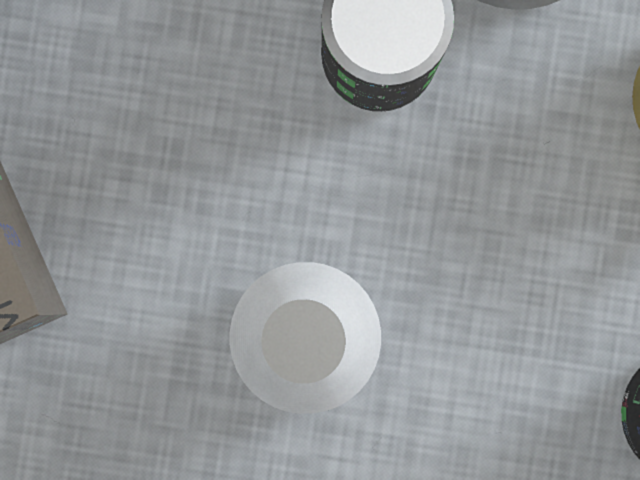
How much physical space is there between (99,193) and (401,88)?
0.577 ft

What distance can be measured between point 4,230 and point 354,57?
0.163m

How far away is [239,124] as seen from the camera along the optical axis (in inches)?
41.11

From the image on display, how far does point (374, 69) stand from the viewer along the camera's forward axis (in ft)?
2.987

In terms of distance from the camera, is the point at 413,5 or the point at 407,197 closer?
the point at 413,5

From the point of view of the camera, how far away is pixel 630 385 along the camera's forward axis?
40.37 inches

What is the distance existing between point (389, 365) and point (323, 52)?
0.155 m

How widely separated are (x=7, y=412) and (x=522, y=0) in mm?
298

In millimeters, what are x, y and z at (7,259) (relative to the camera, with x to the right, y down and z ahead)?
(-128, 8, 936)

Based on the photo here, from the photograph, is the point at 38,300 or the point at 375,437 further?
the point at 375,437

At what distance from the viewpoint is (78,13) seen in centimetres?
104.6

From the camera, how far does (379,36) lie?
0.911 m

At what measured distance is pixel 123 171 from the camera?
1.044 m

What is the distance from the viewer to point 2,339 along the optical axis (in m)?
1.004

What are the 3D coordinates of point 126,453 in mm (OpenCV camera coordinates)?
(-88, 97, 1040)

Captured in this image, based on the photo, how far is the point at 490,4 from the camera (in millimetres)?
1044
